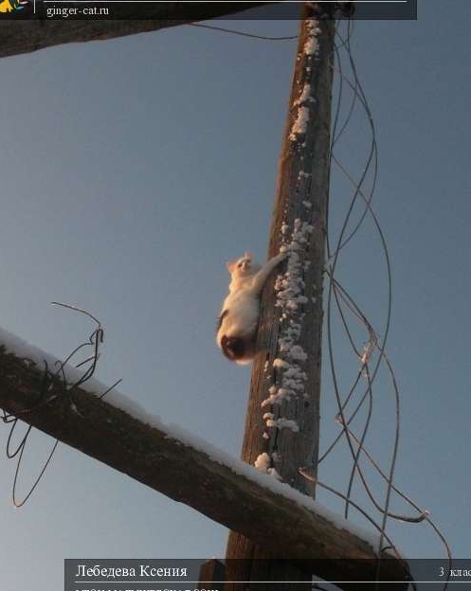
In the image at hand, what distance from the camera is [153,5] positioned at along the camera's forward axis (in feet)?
10.2

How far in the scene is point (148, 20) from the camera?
123 inches

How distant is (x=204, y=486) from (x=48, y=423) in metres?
0.45

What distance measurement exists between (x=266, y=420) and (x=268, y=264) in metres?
0.71

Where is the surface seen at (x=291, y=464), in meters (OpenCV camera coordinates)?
(0.18, 0.55, 2.03)

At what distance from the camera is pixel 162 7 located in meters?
3.17

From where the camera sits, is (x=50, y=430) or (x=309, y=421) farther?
(x=309, y=421)

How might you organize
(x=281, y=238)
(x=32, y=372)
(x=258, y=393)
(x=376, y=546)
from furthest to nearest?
(x=281, y=238), (x=258, y=393), (x=376, y=546), (x=32, y=372)

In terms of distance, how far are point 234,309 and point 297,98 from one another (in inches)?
44.1

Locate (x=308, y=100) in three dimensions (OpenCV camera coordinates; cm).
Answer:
(36, -96, 306)

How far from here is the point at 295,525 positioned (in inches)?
70.1

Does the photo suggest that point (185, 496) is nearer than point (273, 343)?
Yes

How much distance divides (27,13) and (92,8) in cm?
38

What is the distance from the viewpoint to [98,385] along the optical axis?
1.68 metres

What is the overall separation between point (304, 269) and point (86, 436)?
1178 mm

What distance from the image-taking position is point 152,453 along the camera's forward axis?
168 cm

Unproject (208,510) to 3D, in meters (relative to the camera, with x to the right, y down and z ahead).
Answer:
(-0.08, 0.60, 1.75)

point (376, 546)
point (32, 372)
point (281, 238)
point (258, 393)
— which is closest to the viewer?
point (32, 372)

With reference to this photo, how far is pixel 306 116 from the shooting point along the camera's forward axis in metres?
3.00

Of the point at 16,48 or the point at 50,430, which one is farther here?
the point at 16,48

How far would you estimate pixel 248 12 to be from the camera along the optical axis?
12.0 ft

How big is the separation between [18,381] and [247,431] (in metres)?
0.88

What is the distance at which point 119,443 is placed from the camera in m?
1.65
